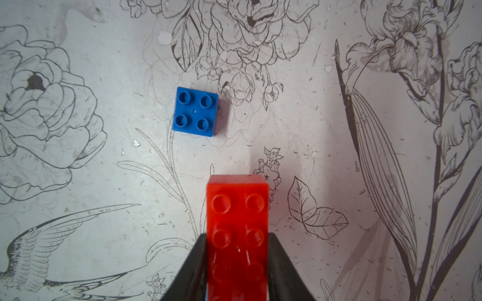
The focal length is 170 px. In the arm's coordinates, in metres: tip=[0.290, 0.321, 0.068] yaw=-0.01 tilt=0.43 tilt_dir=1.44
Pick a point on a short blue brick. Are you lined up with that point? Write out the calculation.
Short blue brick: at (196, 103)
Going straight down, the gripper lands at: (238, 243)
Offset right in the picture ≈ -0.031 m
Offset up in the picture ≈ 0.080 m
Picture right, in the arm's axes = (cos(yaw), sin(yaw)) = (cos(-0.01), sin(-0.01)) = (1.000, -0.010)
Picture up, in the arm's axes = (-sin(yaw), cos(yaw)) = (0.010, 1.000)
Move = offset right × picture right + offset up × picture up = -0.031 × (1.000, -0.010) + 0.080 × (0.010, 1.000) = (-0.030, 0.080) m
New position = tip + move = (0.290, 0.321) + (-0.030, 0.080) = (0.260, 0.401) m
Length of the move = √((-0.030)² + 0.080²) = 0.085 m
Lined up (within 0.02 m)? 0.085 ≥ 0.02, so no
